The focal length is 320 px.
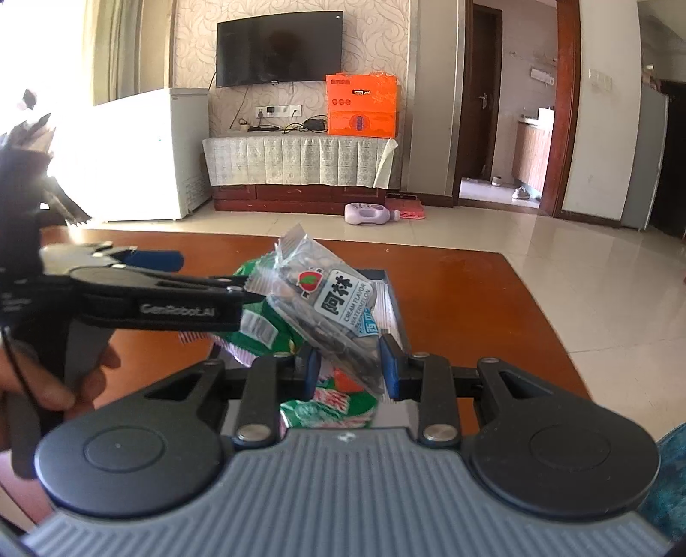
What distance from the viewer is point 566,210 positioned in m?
2.326

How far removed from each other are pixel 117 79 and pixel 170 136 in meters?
1.117

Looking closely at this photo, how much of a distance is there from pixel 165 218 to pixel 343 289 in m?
2.170

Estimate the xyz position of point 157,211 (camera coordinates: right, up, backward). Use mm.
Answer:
(-1306, 344, -1836)

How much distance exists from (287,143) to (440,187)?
1.187 meters

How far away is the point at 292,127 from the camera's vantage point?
2161mm

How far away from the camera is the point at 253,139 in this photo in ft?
5.988

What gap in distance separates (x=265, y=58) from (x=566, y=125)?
2.442m

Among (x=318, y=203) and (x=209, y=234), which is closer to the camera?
(x=209, y=234)

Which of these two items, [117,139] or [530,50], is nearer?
[117,139]

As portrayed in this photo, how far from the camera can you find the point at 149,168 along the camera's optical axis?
169.0 centimetres

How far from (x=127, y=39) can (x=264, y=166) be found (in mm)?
1870

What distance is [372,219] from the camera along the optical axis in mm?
1874

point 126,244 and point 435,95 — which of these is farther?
point 435,95

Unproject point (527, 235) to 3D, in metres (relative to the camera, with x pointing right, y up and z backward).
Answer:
(1.211, 0.178, -1.913)

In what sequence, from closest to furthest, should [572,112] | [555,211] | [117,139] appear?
[117,139] < [572,112] < [555,211]

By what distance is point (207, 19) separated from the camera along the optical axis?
1.751 m

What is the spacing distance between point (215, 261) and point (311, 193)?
5.195 ft

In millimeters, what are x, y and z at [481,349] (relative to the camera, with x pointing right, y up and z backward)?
(145, -97, -319)

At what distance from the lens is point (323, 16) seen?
170.4cm

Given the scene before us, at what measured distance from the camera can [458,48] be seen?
178.2 cm

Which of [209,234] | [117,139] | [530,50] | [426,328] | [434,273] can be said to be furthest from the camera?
[530,50]

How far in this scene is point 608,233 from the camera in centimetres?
215.1
